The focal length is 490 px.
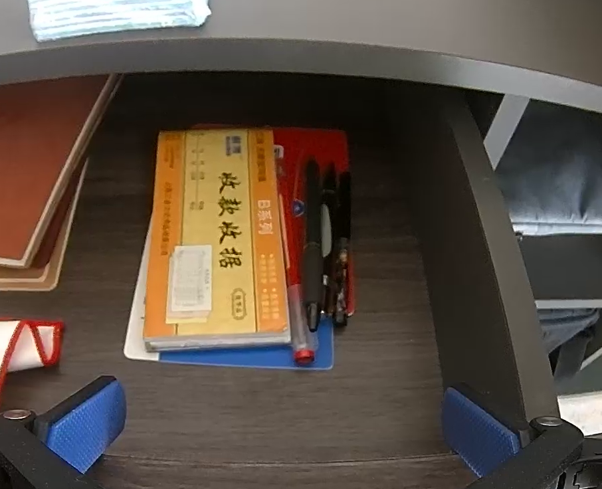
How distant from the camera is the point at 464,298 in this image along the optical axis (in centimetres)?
26.4

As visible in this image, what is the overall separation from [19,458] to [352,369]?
22.4cm

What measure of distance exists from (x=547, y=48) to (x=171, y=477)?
32.6 centimetres

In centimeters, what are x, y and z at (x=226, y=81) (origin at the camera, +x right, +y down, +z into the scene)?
(-6.3, -14.2, 41.0)

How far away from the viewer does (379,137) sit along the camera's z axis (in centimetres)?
38.5

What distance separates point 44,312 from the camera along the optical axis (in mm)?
279

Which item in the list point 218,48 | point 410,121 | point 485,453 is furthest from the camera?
point 410,121

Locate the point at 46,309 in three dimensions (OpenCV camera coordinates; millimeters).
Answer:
(-160, 38, 279)

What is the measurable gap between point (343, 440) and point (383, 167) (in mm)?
205

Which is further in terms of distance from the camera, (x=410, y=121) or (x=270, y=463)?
(x=410, y=121)

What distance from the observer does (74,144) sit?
1.040 feet

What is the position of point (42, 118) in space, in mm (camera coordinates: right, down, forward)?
(-195, -100, 331)

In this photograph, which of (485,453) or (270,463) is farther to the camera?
(270,463)

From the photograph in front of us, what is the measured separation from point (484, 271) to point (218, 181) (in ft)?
0.63

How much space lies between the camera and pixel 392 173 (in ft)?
1.20

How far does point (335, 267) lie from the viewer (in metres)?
0.31

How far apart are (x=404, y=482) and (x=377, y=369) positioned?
0.226 feet

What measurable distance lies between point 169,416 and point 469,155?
0.23 metres

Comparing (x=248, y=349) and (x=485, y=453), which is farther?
(x=248, y=349)

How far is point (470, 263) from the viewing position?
0.26 metres

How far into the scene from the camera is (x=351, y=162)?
0.37 metres

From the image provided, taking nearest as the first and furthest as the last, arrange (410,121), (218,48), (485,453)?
(485,453), (218,48), (410,121)

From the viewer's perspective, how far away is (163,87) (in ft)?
1.31
